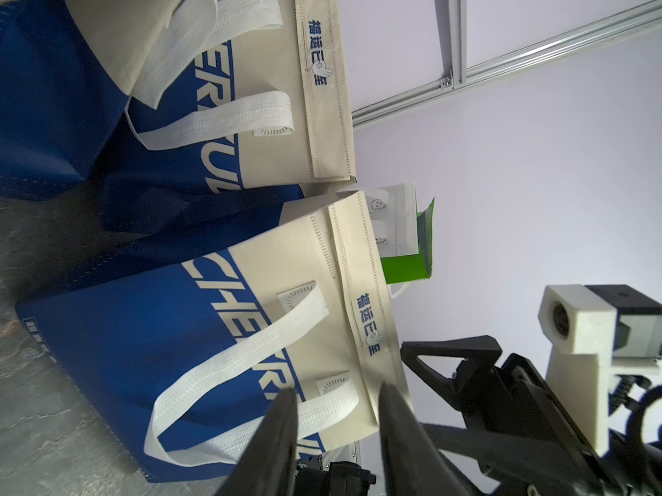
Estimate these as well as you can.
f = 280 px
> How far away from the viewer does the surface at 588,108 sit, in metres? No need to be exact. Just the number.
0.61
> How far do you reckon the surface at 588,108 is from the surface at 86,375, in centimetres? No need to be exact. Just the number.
93
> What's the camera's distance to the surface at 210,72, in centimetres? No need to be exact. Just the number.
22
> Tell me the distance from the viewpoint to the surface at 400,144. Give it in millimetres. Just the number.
775
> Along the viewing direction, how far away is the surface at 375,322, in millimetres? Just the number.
182
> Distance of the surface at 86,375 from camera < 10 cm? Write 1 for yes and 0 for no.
0
